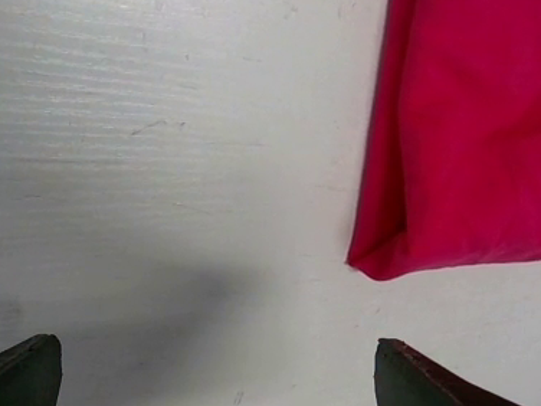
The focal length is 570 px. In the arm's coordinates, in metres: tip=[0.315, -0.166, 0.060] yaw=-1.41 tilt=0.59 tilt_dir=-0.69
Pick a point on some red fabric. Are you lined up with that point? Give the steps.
Red fabric: at (538, 121)
Spot straight below the gripper: (154, 274)
Error right in the image ≈ 0.143 m
Error up in the image ≈ 0.040 m
Image right, in the arm's axes = (cos(yaw), sin(yaw)) = (cos(-1.41), sin(-1.41)) = (0.160, -0.987)
Image up, in the arm's axes = (-sin(yaw), cos(yaw)) = (0.987, 0.160)
Move = error right · image right + error up · image up = 0.143 · (0.160, -0.987) + 0.040 · (0.987, 0.160) = (0.062, -0.135) m
Target = tip + move = (0.315, -0.166) + (0.062, -0.135) = (0.377, -0.301) m
Distance to move = √(0.062² + (-0.135)²) = 0.149 m
Lined up (within 0.02 m)? 0.149 ≥ 0.02, so no
